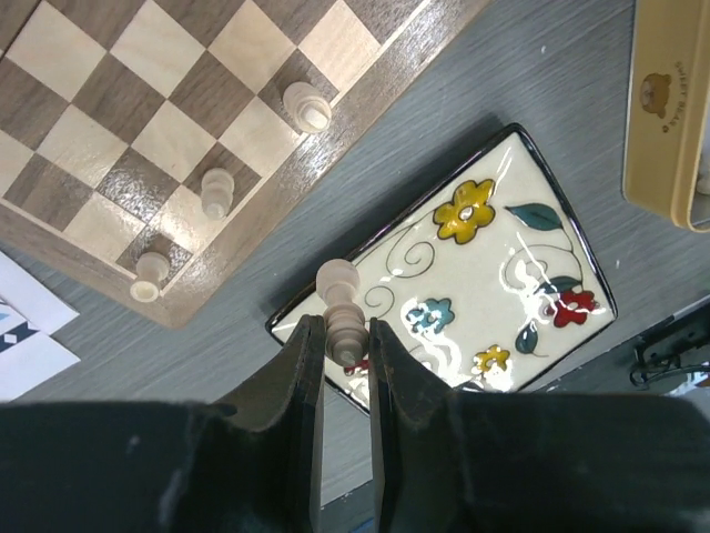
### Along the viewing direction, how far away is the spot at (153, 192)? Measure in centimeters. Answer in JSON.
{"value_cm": 22.9}

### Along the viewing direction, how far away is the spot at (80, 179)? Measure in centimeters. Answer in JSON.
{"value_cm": 21.8}

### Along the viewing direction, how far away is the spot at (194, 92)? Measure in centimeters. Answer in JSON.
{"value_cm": 21.1}

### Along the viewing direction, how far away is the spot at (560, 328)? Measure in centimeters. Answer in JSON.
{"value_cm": 36.4}

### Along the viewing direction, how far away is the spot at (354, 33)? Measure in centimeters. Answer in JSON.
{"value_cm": 21.4}

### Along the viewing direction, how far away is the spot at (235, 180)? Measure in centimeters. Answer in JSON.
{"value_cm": 23.6}

